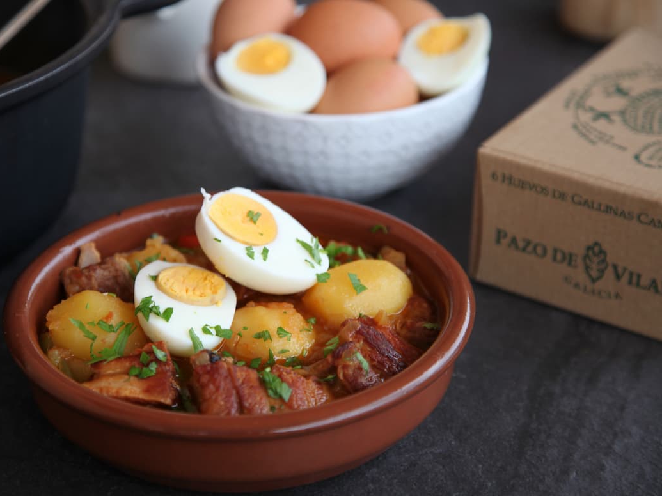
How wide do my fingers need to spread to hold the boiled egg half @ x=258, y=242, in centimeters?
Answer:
3.5
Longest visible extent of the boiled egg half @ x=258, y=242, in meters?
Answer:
0.055
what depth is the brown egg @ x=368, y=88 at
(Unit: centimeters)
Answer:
59.9
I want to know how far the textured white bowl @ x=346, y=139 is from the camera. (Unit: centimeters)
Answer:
60.0
